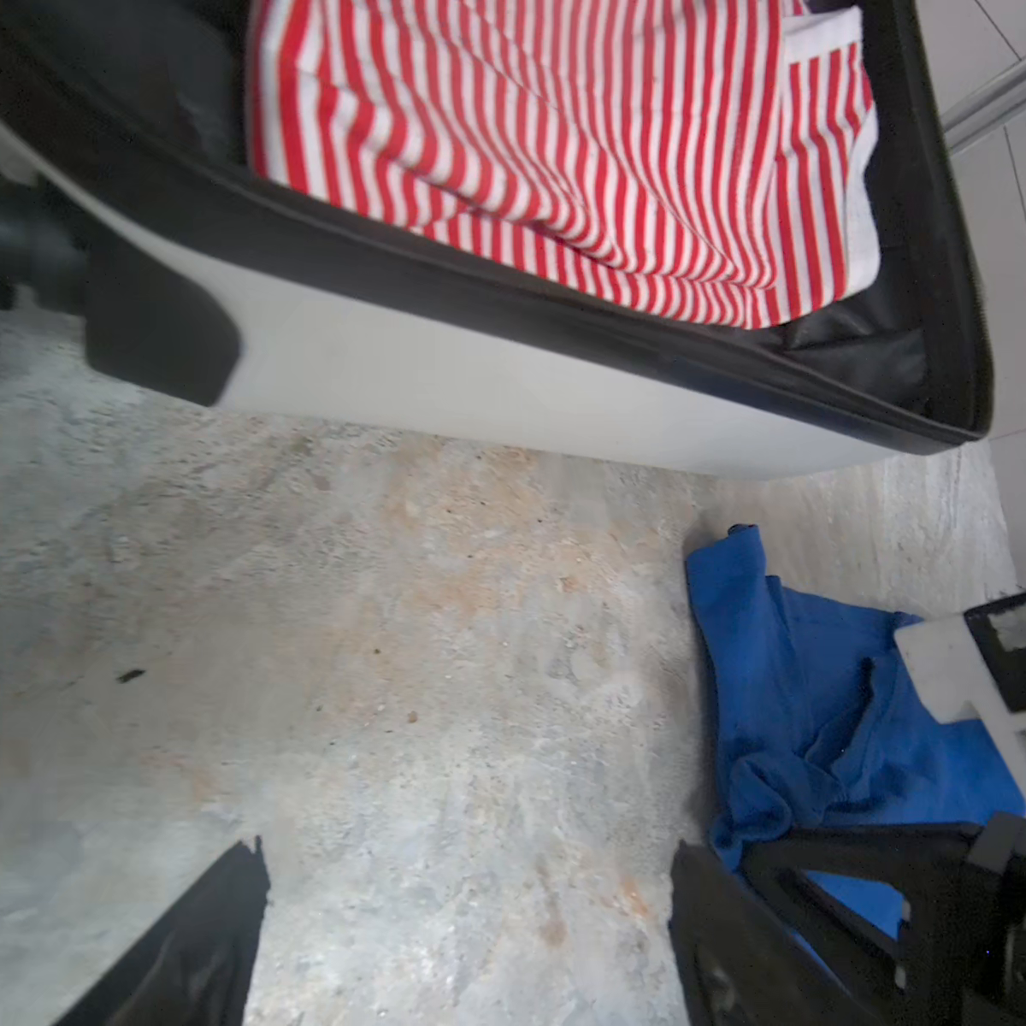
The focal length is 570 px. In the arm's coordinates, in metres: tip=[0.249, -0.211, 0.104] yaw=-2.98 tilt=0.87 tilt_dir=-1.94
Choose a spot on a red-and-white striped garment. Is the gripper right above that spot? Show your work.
Red-and-white striped garment: pixel (634, 147)
Going straight down, the gripper lands at: (299, 797)
Gap right in the image ≈ 0.108 m
Gap up in the image ≈ 0.234 m
Image right, in the arm's axes = (cos(yaw), sin(yaw)) = (cos(-2.98), sin(-2.98)) = (-0.987, -0.161)
Image up, in the arm's axes = (-sin(yaw), cos(yaw)) = (0.161, -0.987)
Move = gap right * image right + gap up * image up = 0.108 * (-0.987, -0.161) + 0.234 * (0.161, -0.987) = (-0.069, -0.248) m
New position = tip + move = (0.249, -0.211) + (-0.069, -0.248) = (0.180, -0.459) m
Length of the move = sqrt((-0.069)^2 + (-0.248)^2) = 0.257 m
Lined up (within 0.02 m)? 0.257 >= 0.02, so no
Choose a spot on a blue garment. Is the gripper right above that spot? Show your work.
Blue garment: pixel (834, 750)
Going straight down, the gripper lands at: (299, 797)
Gap right in the image ≈ 0.275 m
Gap up in the image ≈ 0.001 m
Image right, in the arm's axes = (cos(yaw), sin(yaw)) = (cos(-2.98), sin(-2.98)) = (-0.987, -0.161)
Image up, in the arm's axes = (-sin(yaw), cos(yaw)) = (0.161, -0.987)
Move = gap right * image right + gap up * image up = 0.275 * (-0.987, -0.161) + 0.001 * (0.161, -0.987) = (-0.271, -0.045) m
New position = tip + move = (0.249, -0.211) + (-0.271, -0.045) = (-0.022, -0.256) m
Length of the move = sqrt((-0.271)^2 + (-0.045)^2) = 0.275 m
Lined up (within 0.02 m)? 0.275 >= 0.02, so no
